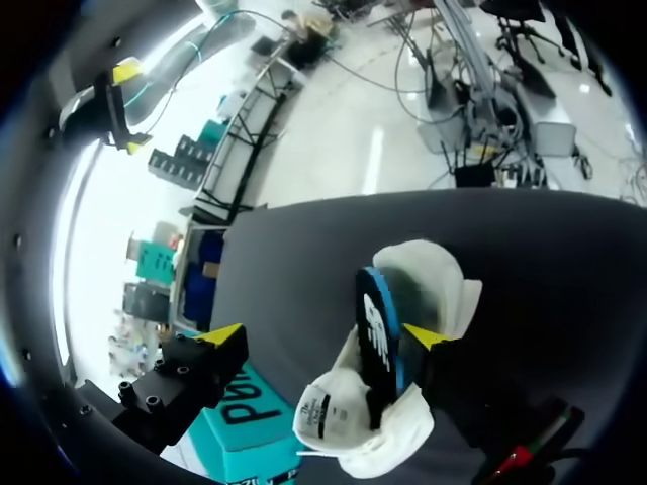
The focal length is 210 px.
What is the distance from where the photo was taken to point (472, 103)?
573mm

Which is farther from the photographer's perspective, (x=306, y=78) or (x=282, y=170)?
(x=306, y=78)

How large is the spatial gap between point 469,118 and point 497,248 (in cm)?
84.1

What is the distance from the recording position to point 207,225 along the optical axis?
7.184 feet

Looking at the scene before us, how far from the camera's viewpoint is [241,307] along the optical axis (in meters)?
0.525

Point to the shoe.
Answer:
(349,429)

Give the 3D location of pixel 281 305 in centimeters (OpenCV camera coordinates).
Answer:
(-8.3, 11.2, 39.9)

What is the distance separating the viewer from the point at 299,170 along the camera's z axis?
1.991 meters

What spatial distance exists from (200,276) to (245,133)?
2.208 metres

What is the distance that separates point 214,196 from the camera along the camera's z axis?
8.720 feet

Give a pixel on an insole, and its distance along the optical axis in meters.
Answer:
(378,333), 0.120 meters

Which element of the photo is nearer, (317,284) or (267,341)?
(317,284)

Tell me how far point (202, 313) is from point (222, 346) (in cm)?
268.9

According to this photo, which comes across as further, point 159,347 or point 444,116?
point 159,347

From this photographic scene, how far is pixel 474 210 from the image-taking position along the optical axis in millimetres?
195

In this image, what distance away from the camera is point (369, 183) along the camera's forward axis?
1.302 m

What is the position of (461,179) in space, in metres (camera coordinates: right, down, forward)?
(0.614, -0.307, 0.779)

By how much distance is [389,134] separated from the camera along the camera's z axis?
1280 millimetres

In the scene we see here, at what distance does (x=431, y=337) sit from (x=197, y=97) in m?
3.455
